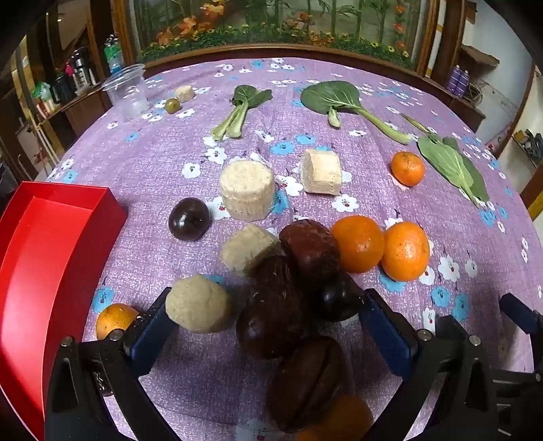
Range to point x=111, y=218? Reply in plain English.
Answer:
Depth: 0.125m.
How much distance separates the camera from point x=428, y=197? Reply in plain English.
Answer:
Maybe 0.159m.
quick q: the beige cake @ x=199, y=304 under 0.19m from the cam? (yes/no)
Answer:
yes
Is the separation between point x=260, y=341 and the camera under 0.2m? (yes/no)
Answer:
yes
